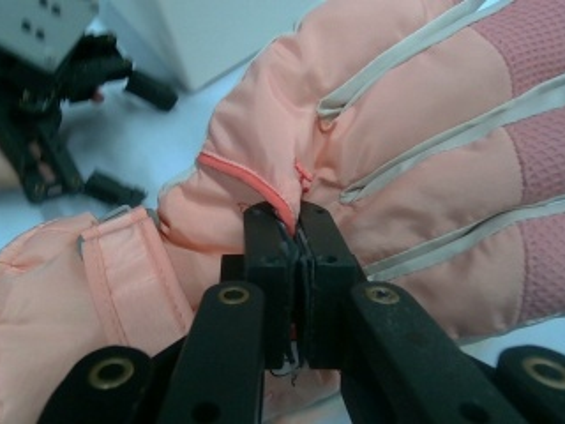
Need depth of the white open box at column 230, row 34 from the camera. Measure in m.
about 0.301 m
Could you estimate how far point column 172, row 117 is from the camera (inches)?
about 12.4 in
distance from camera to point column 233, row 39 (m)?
about 0.306 m
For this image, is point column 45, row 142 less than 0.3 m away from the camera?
yes
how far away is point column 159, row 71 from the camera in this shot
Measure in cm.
about 34.1 cm
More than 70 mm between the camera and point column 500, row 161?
yes
